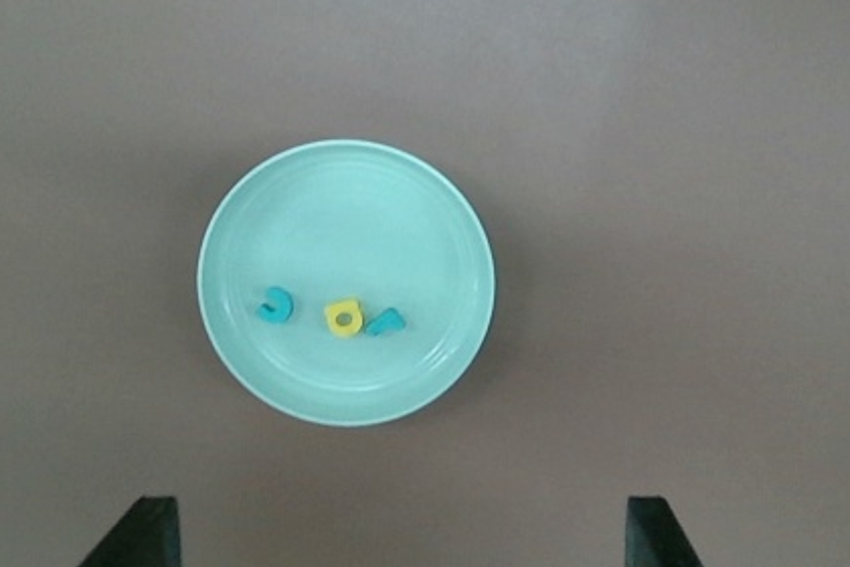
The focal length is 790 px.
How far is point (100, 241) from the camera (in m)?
0.541
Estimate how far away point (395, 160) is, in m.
0.522
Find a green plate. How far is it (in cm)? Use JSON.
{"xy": [341, 219], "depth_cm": 53.9}
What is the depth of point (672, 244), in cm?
55.6
